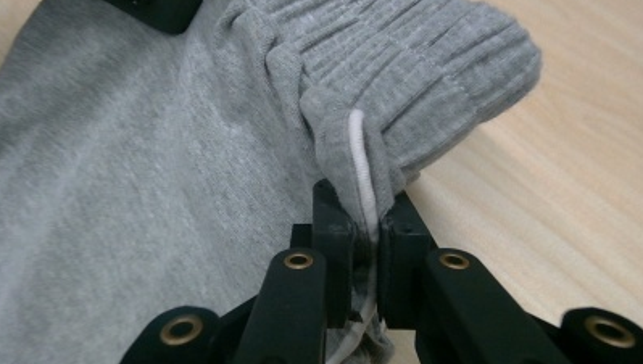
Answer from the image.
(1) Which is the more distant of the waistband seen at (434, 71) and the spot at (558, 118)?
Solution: That would be the spot at (558, 118).
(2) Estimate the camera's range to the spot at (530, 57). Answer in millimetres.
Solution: Around 89 millimetres.
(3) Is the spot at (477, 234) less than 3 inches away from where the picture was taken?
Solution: No
